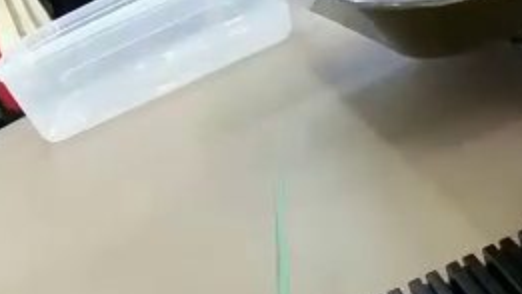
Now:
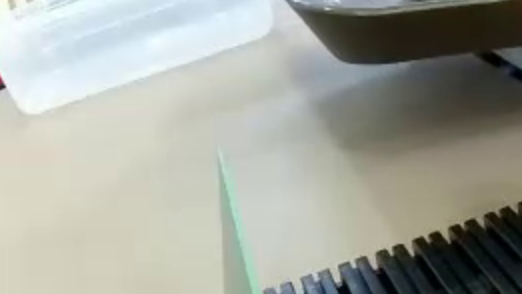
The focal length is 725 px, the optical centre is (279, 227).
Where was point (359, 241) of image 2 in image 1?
[425, 250]
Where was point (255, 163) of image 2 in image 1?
[296, 174]
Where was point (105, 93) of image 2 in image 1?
[128, 112]
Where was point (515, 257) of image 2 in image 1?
out of view
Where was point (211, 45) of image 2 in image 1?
[231, 53]
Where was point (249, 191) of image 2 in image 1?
[295, 205]
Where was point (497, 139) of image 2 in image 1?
out of view
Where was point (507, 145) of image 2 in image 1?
out of view
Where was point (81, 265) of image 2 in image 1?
out of view
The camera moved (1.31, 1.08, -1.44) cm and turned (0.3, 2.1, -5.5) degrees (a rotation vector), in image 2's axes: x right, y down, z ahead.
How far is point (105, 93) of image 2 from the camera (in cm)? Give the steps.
Match in image 1: (128, 112)
Lens distortion: too large to triangulate
Estimated depth ≈ 74.4 cm
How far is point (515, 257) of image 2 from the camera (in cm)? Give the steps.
Match in image 1: out of view, so can't triangulate
Estimated depth ≈ 26.6 cm
